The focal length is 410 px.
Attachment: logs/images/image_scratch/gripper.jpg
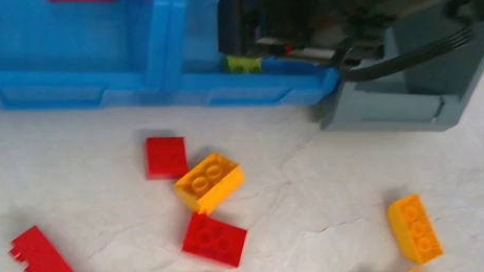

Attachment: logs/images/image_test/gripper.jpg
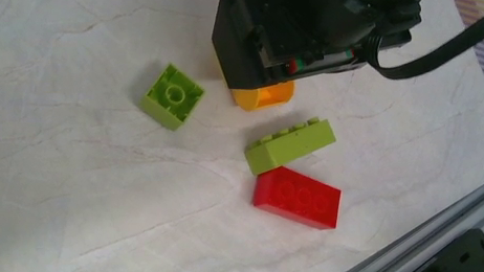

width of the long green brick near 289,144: 2.3 cm
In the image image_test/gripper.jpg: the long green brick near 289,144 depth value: 29.8 cm
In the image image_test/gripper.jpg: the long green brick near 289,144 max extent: 7.0 cm
